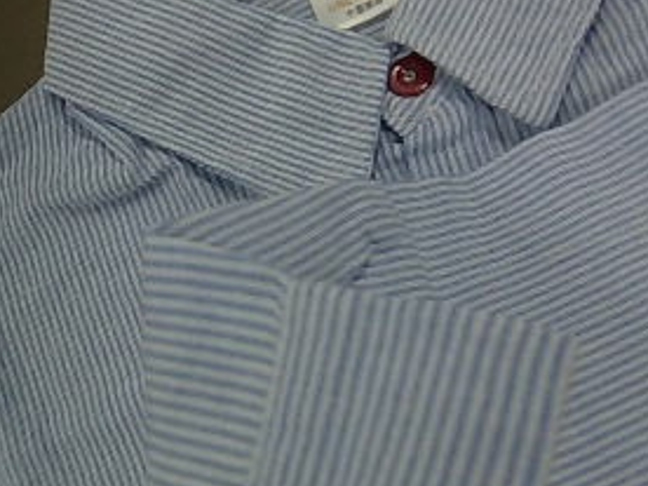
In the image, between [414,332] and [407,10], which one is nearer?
[414,332]

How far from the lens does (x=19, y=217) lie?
326mm

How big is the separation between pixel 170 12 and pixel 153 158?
0.044 metres

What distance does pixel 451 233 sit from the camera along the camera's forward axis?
0.985ft

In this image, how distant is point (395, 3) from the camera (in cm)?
31.2

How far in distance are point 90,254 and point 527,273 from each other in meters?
0.126

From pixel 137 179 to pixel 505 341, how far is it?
161mm

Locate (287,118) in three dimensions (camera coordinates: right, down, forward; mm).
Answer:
(-11, -36, 315)

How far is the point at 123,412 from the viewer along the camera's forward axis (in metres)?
0.307

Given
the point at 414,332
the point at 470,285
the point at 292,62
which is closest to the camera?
the point at 414,332

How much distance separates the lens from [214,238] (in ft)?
0.878

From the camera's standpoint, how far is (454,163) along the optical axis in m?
0.306

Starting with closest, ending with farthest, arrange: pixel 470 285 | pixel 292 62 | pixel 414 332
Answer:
1. pixel 414 332
2. pixel 470 285
3. pixel 292 62

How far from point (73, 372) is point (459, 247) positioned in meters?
0.117

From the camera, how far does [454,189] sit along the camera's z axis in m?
0.303

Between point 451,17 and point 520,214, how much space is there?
5.8cm

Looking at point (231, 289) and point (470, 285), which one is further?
point (470, 285)

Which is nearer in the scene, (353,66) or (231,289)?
(231,289)

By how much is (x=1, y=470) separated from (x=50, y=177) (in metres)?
0.090

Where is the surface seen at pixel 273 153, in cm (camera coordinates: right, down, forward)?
(-1.5, -2.6, 31.4)

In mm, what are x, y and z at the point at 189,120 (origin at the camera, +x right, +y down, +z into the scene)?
(-40, -36, 319)

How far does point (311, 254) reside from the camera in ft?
0.926

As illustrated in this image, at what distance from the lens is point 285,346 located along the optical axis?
19.1 cm
